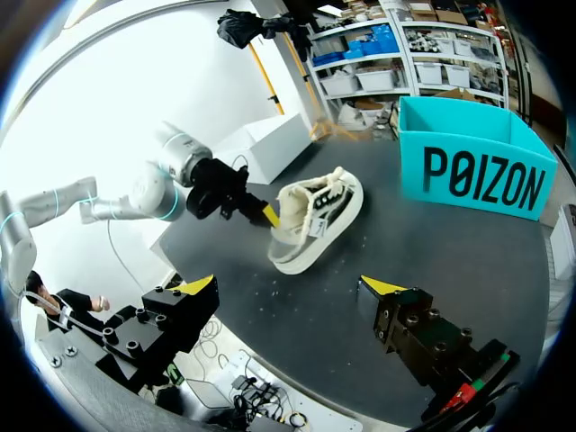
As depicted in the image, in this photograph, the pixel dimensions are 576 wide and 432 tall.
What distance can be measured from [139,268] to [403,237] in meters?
1.910

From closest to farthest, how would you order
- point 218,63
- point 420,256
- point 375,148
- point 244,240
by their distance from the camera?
point 420,256, point 244,240, point 375,148, point 218,63

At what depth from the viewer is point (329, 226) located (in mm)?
343

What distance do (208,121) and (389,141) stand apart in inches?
62.54

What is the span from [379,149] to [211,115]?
1.590 metres

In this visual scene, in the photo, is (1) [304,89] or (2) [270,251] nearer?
(2) [270,251]

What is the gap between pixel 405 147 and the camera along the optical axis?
27.6 cm

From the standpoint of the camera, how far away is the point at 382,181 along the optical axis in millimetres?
421

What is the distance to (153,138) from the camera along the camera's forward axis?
318 millimetres

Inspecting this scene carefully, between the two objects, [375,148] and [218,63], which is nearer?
[375,148]

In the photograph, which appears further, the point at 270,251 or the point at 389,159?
the point at 389,159

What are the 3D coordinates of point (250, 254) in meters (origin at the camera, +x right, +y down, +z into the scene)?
(-0.086, 0.091, 0.416)

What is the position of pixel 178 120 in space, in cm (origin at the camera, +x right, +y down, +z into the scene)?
(-96.6, -82.2, 131.8)

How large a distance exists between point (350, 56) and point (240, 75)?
121.3cm

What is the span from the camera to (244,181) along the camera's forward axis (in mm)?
329

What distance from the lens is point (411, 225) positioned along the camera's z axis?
0.304 meters

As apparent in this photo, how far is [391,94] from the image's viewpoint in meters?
1.764

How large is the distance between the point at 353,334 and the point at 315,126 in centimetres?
244.0

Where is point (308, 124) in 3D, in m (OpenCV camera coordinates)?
(0.250, -1.150, 2.260)

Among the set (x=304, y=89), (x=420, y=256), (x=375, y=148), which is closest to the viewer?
(x=420, y=256)

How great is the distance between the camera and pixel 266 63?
1664mm

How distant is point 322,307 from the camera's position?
0.269 meters

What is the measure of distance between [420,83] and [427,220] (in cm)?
196.7
